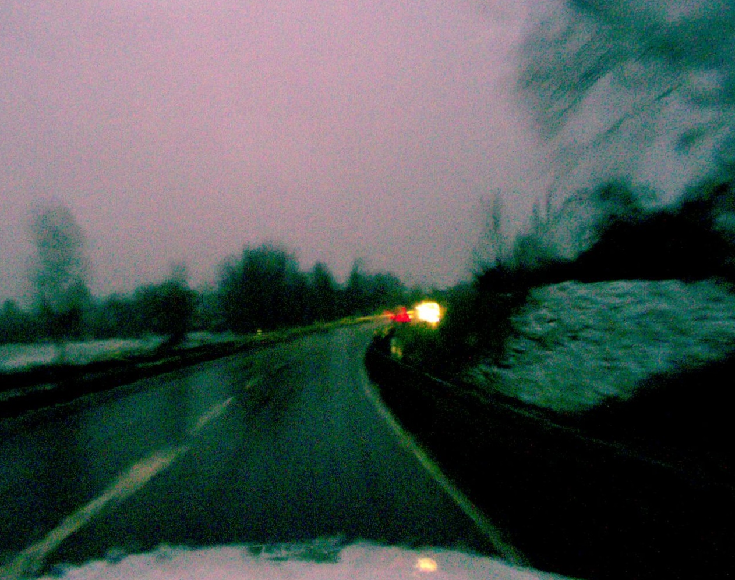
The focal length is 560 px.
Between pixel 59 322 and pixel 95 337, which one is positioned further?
pixel 59 322

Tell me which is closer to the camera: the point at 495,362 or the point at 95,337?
the point at 95,337

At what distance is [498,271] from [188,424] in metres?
46.2

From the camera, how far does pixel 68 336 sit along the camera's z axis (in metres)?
20.7

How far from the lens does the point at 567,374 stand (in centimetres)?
2284

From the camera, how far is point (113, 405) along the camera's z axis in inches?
619

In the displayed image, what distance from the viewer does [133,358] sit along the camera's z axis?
1613cm

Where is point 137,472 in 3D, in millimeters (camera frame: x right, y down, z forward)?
(-2539, 1978, 5764)

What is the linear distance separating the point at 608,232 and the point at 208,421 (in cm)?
3005

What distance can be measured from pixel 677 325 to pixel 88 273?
2276 cm

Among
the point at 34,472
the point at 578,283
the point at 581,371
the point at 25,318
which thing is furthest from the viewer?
the point at 578,283

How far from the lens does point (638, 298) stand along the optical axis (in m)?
25.3

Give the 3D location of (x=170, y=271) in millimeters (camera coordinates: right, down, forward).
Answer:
(-12981, -1130, 35314)

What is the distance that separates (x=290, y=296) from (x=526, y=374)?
44122 millimetres

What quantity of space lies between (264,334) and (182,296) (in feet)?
22.4

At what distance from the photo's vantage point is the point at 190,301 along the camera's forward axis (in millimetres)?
35262

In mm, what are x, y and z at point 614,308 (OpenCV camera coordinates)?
(9868, 842, 25147)

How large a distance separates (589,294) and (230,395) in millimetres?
18865

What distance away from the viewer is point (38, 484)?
16.9 ft

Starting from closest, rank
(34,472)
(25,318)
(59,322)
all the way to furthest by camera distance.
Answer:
(34,472) → (25,318) → (59,322)

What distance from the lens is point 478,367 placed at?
2548 centimetres

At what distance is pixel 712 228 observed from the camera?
32.4 m
